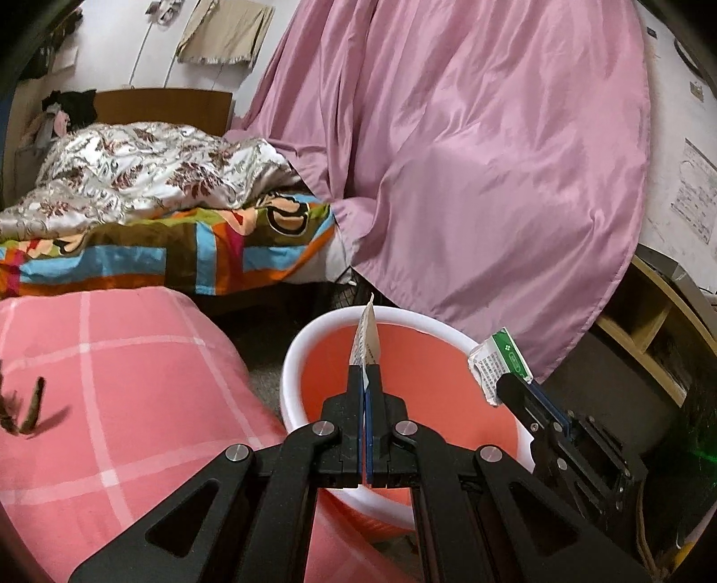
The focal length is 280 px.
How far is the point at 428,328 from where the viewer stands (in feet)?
1.228

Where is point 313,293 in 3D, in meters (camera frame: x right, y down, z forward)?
(-0.148, -0.029, 0.878)

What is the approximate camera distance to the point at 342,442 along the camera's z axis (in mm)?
77

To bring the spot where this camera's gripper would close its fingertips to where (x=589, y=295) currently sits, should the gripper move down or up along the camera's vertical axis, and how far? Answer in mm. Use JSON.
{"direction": "up", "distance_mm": 47}

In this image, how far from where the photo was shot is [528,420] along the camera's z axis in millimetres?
119

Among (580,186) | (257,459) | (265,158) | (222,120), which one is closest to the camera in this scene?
(257,459)

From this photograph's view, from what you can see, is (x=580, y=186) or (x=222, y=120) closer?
(x=580, y=186)

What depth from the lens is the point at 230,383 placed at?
198 mm

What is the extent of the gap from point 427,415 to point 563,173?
0.501m

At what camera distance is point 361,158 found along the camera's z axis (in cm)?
100.4

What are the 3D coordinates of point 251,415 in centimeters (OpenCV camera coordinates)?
(-8.2, 8.6, 18.5)

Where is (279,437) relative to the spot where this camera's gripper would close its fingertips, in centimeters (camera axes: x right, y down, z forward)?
(-6.2, 6.9, 5.8)

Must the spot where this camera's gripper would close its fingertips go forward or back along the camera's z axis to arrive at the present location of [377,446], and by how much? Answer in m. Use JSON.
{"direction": "back", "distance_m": 0.056}

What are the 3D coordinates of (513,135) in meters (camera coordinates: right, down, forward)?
(0.330, -0.359, 0.444)

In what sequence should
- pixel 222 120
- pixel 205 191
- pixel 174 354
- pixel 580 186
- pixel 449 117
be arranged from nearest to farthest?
1. pixel 174 354
2. pixel 580 186
3. pixel 449 117
4. pixel 205 191
5. pixel 222 120

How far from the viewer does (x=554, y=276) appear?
1.299ft

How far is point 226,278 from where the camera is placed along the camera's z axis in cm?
58.0

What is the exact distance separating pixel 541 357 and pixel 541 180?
13.14 inches

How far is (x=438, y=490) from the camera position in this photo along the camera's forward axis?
53mm

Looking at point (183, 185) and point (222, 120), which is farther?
point (222, 120)

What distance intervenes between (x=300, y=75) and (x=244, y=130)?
26.02 inches

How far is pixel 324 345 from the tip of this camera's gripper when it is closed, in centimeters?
17.0

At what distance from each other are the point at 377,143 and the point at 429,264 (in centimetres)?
61.1

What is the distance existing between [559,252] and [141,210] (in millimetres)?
917

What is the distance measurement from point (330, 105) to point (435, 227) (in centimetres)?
79.0

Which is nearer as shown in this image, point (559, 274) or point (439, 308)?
point (559, 274)

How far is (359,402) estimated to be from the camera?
3.75 inches
